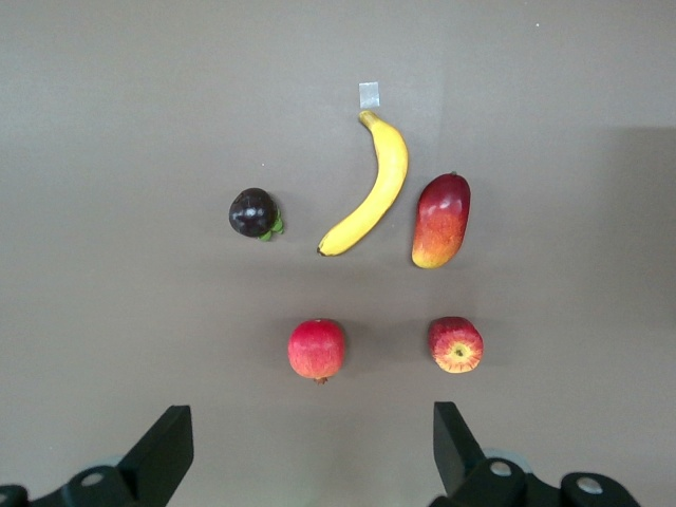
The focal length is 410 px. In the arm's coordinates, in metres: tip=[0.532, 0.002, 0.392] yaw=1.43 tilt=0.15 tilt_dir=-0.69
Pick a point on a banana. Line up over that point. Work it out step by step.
Banana: at (355, 226)
Where the gripper would land: (355, 244)
Error right in the image: about 0.000 m
Error up in the image: about 0.025 m
Image right, in the arm's axes = (cos(yaw), sin(yaw)) = (cos(1.43), sin(1.43)) = (0.140, 0.990)
Image up, in the arm's axes = (-sin(yaw), cos(yaw)) = (-0.990, 0.140)
Move = error right * image right + error up * image up = 0.000 * (0.140, 0.990) + 0.025 * (-0.990, 0.140) = (-0.025, 0.004) m
New position = tip + move = (0.532, 0.002) + (-0.025, 0.004) = (0.507, 0.006) m
Distance to move = sqrt((-0.025)^2 + 0.004^2) = 0.025 m
Lined up before moving (within 0.02 m)? 0.025 >= 0.02, so no
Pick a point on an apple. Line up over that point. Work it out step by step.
Apple: at (454, 338)
Where the gripper would land: (355, 244)
Error right in the image: about 0.124 m
Error up in the image: about -0.113 m
Image right, in the arm's axes = (cos(yaw), sin(yaw)) = (cos(1.43), sin(1.43)) = (0.140, 0.990)
Image up, in the arm's axes = (-sin(yaw), cos(yaw)) = (-0.990, 0.140)
Move = error right * image right + error up * image up = 0.124 * (0.140, 0.990) + (-0.113) * (-0.990, 0.140) = (0.129, 0.107) m
New position = tip + move = (0.532, 0.002) + (0.129, 0.107) = (0.661, 0.109) m
Distance to move = sqrt(0.129^2 + 0.107^2) = 0.168 m
Lined up before moving (within 0.02 m)? 0.168 >= 0.02, so no
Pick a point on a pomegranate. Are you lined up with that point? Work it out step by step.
Pomegranate: at (318, 340)
Where the gripper would land: (355, 244)
Error right in the image: about -0.047 m
Error up in the image: about -0.117 m
Image right, in the arm's axes = (cos(yaw), sin(yaw)) = (cos(1.43), sin(1.43)) = (0.140, 0.990)
Image up, in the arm's axes = (-sin(yaw), cos(yaw)) = (-0.990, 0.140)
Move = error right * image right + error up * image up = -0.047 * (0.140, 0.990) + (-0.117) * (-0.990, 0.140) = (0.109, -0.063) m
New position = tip + move = (0.532, 0.002) + (0.109, -0.063) = (0.641, -0.061) m
Distance to move = sqrt(0.109^2 + (-0.063)^2) = 0.126 m
Lined up (within 0.02 m)? 0.126 >= 0.02, so no
